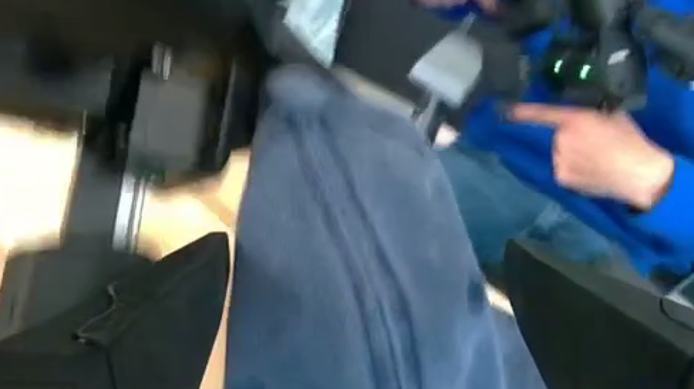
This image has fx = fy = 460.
Say whether the surface at (600, 215) sits closer to the lens than the surface at (384, 74) does.
A: Yes
B: No
Answer: A
What's the depth of the surface at (315, 24) in this frame?
A: 174.4 inches
B: 350.0 inches
C: 86.9 inches
Answer: C
the depth at the surface at (30, 349)?
A: 2.2 inches
B: 3.8 inches
Answer: A
Which is farther from the spot the photo was taken from, the surface at (612, 371) or the surface at (525, 287)?
A: the surface at (612, 371)
B: the surface at (525, 287)
Answer: B
